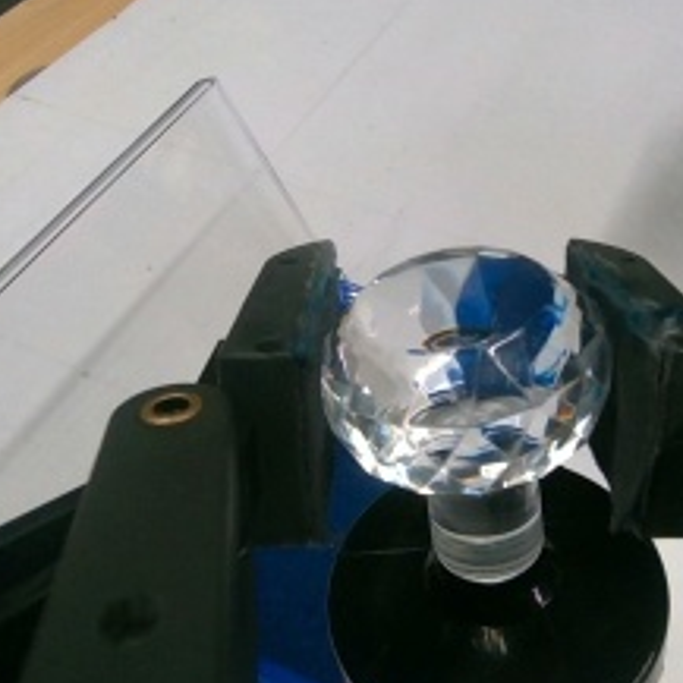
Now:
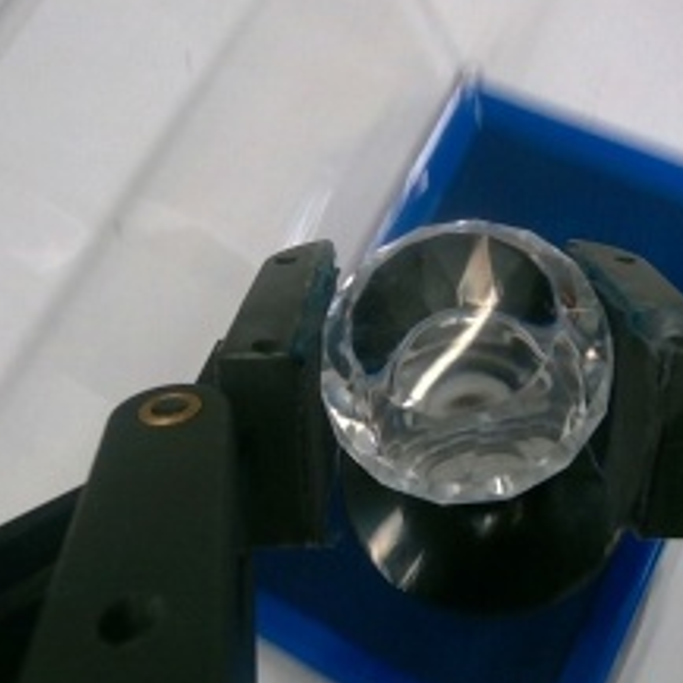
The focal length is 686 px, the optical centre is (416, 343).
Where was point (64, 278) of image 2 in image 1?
[38, 408]
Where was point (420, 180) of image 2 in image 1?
hidden
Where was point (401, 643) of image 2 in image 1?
[273, 641]
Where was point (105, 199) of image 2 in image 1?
[77, 355]
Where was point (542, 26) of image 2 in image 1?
[390, 252]
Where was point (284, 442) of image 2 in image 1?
on the gripper
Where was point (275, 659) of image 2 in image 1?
hidden
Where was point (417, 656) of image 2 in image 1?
[284, 649]
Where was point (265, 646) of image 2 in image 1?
hidden
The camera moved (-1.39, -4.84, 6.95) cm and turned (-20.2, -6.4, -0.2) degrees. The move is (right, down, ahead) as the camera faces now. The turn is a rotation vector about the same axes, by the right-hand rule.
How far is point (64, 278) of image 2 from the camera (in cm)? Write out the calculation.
Same point in image 1: (38, 408)
Lens distortion: small
Without the rotation = (38, 408) rotated by (20.2, 6.4, 0.2) degrees = (124, 164)
Parallax in y = 164 - 278 = -114 px
Pixels from centre = 164 - 343 = -179 px
Depth = (focal length * move down - pixels from centre * move ahead) / parallax = (686 * (-4.84) - (-179) * 6.95) / (-114) = (-3320.24 - (-1244.05)) / (-114) = -2076.19 / (-114) = 18.2 cm
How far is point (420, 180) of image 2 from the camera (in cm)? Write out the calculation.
Same point in image 1: hidden, so can't triangulate
Estimated depth ~ 15.7 cm
